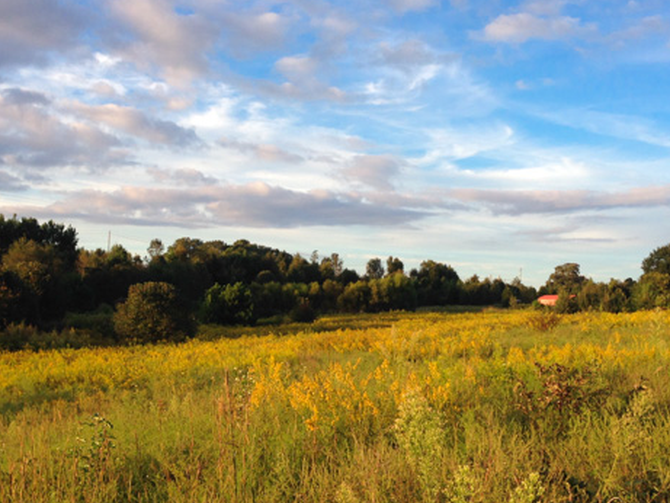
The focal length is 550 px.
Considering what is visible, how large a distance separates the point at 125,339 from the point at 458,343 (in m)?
15.0

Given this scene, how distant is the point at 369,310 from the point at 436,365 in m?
41.0

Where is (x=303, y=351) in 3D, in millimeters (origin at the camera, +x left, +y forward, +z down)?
(823, 14394, 2663)

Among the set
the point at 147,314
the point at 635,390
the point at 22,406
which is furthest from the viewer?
the point at 147,314

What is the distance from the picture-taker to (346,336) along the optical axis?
18.6 meters

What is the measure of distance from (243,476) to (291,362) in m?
8.25

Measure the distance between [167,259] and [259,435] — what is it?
47581 mm

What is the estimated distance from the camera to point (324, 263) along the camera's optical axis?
69109 millimetres

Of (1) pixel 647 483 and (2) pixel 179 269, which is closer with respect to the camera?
(1) pixel 647 483

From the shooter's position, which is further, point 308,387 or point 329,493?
point 308,387

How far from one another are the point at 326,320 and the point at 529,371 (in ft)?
86.5

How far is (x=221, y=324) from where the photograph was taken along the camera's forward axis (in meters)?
29.6

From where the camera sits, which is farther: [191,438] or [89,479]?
[191,438]

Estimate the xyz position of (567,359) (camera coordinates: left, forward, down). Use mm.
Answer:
(-3492, 7927, 1637)

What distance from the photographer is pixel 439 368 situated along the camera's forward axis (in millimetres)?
7551

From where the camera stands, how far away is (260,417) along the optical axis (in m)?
5.27

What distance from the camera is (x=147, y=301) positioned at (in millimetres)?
21960

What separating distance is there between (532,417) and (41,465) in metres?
4.18

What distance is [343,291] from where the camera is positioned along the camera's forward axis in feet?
161

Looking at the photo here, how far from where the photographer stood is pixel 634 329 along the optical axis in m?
15.0

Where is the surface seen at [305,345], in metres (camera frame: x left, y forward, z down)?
(0.86, 16.52, 2.88)

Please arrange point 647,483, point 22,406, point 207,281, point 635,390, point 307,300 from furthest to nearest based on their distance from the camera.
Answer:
point 207,281, point 307,300, point 22,406, point 635,390, point 647,483

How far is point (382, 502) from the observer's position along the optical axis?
321 cm
